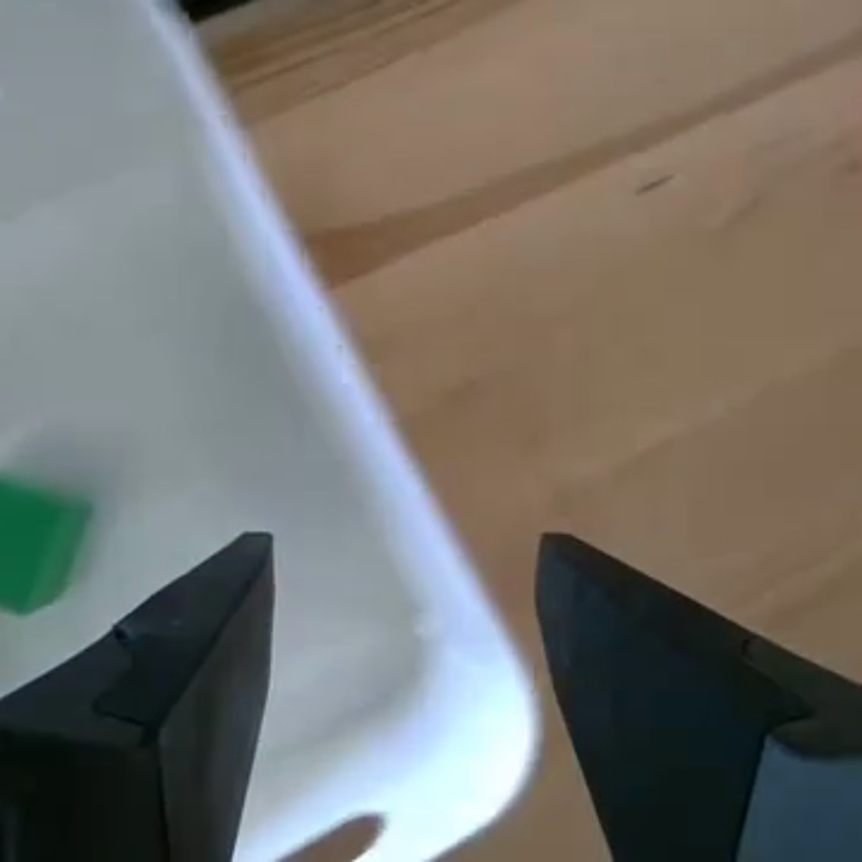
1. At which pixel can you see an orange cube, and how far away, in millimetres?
I don't see an orange cube.
2. What side-to-side motion aligns the claw with the green cube near (1, 539) in millimetres?
For the green cube near (1, 539): 99 mm to the left.
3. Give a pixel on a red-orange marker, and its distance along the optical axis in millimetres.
There isn't a red-orange marker in this view.
